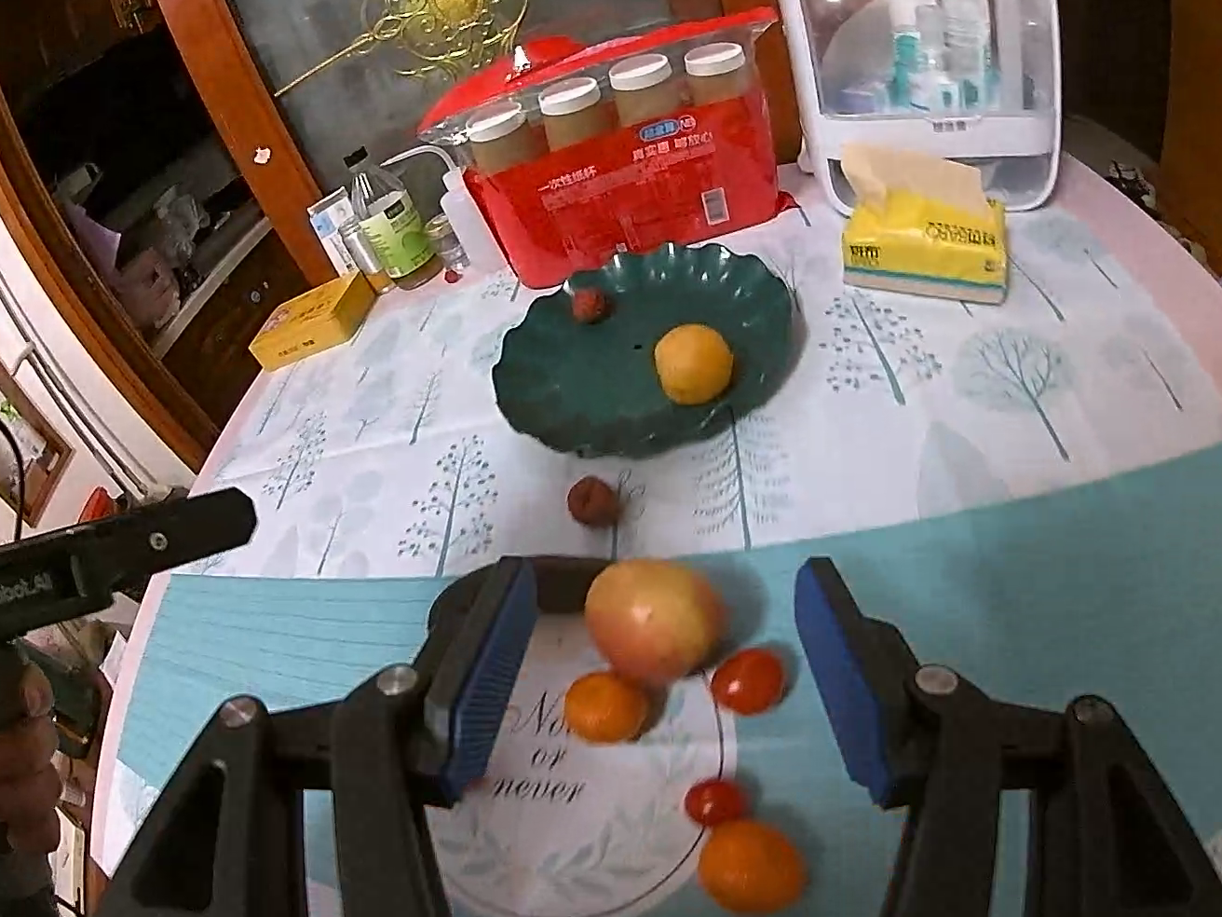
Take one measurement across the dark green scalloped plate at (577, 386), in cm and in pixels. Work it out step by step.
Real size ≈ 23.8 cm
Edges: (496, 401), (792, 302)
Apparent size = √((792 − 496)² + (401 − 302)²) = 312 px
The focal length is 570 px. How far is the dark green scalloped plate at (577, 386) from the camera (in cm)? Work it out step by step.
Depth = focal length × real size / apparent size = 570 × 23.8 / 312 = 43.5 cm
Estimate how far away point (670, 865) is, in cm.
20.6
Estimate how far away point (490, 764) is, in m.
0.259
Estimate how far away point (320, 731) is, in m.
0.065
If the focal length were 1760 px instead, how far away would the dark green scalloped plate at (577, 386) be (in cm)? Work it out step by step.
Depth = focal length × real size / apparent size = 1760 × 23.8 / 312 = 134.3 cm
